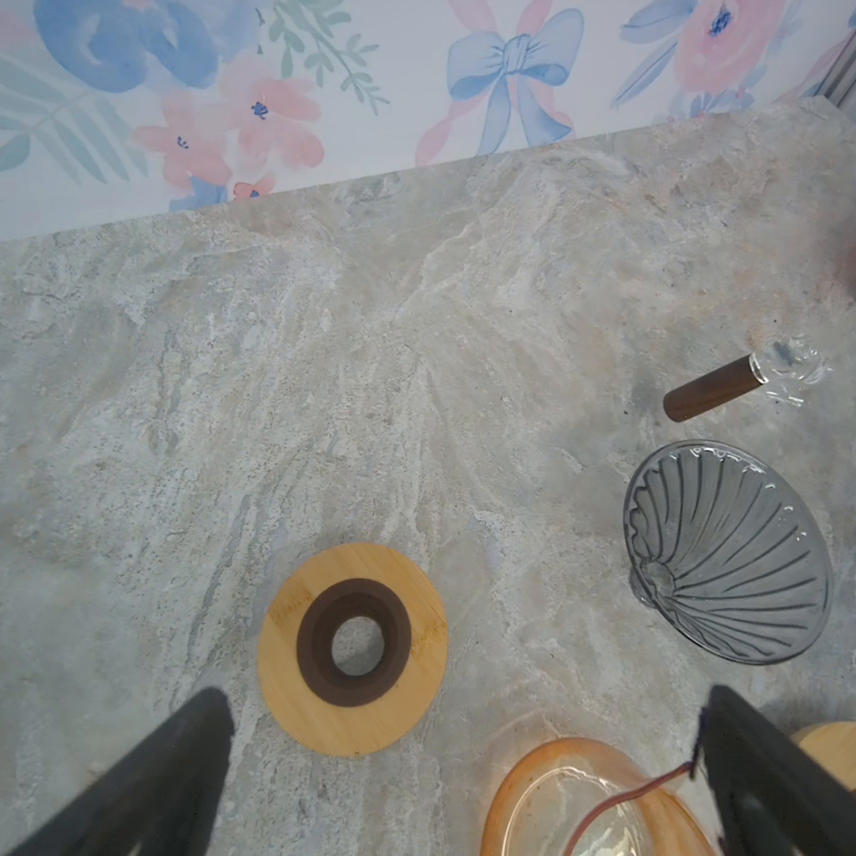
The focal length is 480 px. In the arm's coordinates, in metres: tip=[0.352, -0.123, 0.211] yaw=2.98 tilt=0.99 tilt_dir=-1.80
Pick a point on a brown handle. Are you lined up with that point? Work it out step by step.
Brown handle: at (719, 386)
Where the gripper would land if it went straight down: (422, 727)
Offset right in the picture ≈ 0.184 m
Offset up in the picture ≈ 0.179 m
Picture right, in the arm's axes = (cos(yaw), sin(yaw)) = (cos(2.98), sin(2.98)) = (-0.987, 0.161)
Picture up, in the arm's axes = (-sin(yaw), cos(yaw)) = (-0.161, -0.987)
Move = offset right · picture right + offset up · picture up = 0.184 · (-0.987, 0.161) + 0.179 · (-0.161, -0.987) = (-0.210, -0.147) m
Goal = tip + move = (0.352, -0.123) + (-0.210, -0.147) = (0.142, -0.270) m
Distance to move = √((-0.210)² + (-0.147)²) = 0.256 m
Lined up (within 0.02 m)? 0.256 ≥ 0.02, so no
